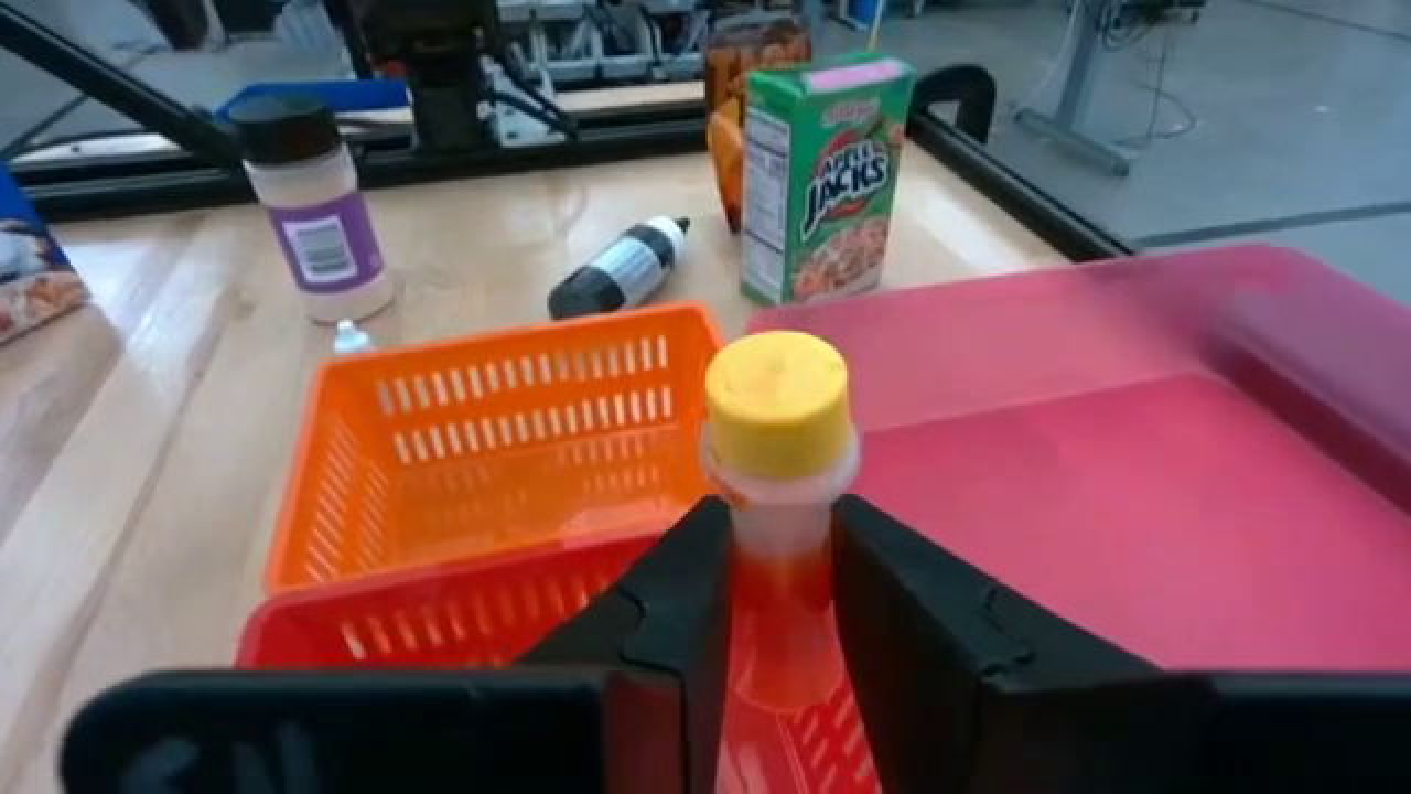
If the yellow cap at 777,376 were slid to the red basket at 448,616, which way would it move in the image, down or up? down
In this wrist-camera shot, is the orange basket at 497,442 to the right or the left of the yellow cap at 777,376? left
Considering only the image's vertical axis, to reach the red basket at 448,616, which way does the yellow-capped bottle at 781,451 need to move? down
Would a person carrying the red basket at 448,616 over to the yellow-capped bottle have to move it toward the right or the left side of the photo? right
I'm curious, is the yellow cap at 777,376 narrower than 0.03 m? Yes
